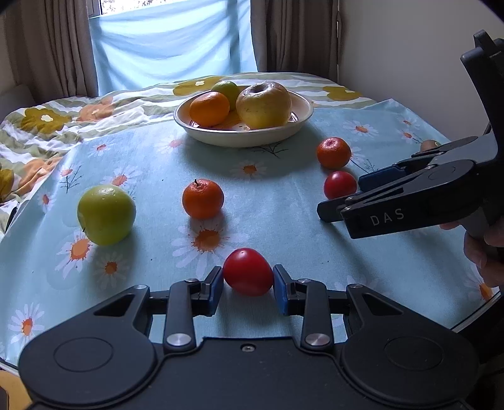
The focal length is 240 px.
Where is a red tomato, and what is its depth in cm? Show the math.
Pixel: (248, 272)
Opposite edges: (229, 255), (268, 291)
Apparent size = √((268 − 229)² + (291 − 255)²) = 53 px
True size ≈ 3.4 cm
Distance from the camera = focal length × true size ÷ apparent size = 240 × 3.4 ÷ 53 = 15.4 cm
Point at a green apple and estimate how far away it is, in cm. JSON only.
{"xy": [106, 214], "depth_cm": 16.9}
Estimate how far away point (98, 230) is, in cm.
16.7
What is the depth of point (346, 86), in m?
1.256
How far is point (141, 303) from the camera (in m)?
0.082
